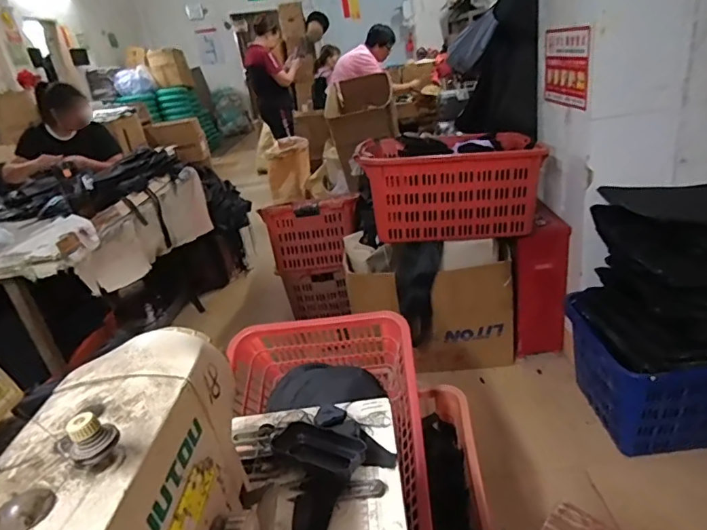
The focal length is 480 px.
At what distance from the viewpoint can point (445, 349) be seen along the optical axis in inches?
66.80

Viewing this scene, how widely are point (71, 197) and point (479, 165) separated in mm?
1235

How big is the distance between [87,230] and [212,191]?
108.1cm

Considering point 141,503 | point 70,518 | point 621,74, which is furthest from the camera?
point 621,74

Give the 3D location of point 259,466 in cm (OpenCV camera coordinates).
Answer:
(-10.6, 23.1, 55.5)

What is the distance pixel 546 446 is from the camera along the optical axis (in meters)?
1.343

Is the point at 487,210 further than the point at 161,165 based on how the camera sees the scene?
No

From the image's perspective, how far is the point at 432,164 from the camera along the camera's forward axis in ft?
4.549

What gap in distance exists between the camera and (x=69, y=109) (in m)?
2.234

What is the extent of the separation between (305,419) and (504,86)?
142.1 centimetres

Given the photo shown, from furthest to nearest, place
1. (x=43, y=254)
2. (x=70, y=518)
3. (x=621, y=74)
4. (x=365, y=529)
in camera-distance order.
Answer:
(x=43, y=254) > (x=621, y=74) > (x=365, y=529) > (x=70, y=518)

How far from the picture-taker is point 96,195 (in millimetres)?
1754

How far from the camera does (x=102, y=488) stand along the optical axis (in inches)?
10.41

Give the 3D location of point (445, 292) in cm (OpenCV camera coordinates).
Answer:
(30.8, 9.0, 156.5)

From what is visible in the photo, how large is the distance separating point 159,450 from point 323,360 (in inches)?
29.89

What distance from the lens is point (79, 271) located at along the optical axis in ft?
4.571

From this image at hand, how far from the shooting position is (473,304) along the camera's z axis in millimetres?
1600

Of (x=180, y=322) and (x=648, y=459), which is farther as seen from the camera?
(x=180, y=322)

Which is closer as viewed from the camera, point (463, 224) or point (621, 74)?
point (621, 74)

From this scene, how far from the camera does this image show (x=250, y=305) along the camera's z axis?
2.495 m

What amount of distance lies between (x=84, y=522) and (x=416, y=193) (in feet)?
4.203

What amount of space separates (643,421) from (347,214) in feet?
4.098

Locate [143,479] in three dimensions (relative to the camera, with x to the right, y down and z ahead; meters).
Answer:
(-0.119, 0.122, 0.282)
